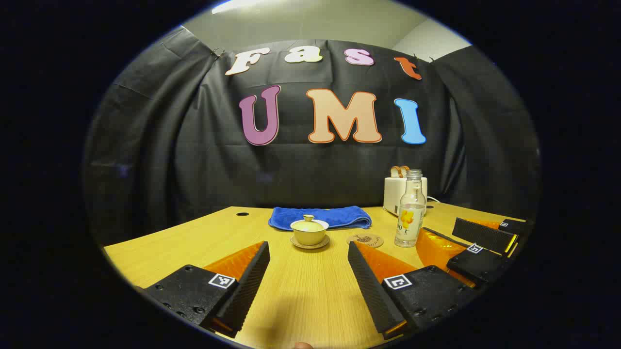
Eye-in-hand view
When pixel column 369, row 129 and the pale yellow teacup at column 309, row 233 are compared by distance to the camera, the closer is the pale yellow teacup at column 309, row 233.
The vector from the pale yellow teacup at column 309, row 233 to pixel column 289, row 190 has a length of 17.1in.
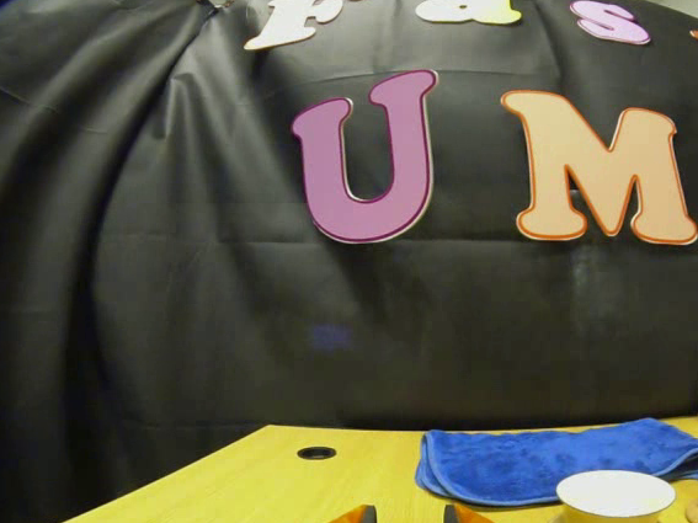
When the folded blue cloth at column 561, row 460 and the uncovered white teacup at column 614, row 506 are compared by distance to the camera, the closer is the uncovered white teacup.
The vector from the uncovered white teacup at column 614, row 506 to the folded blue cloth at column 561, row 460 has a length of 6.0in.
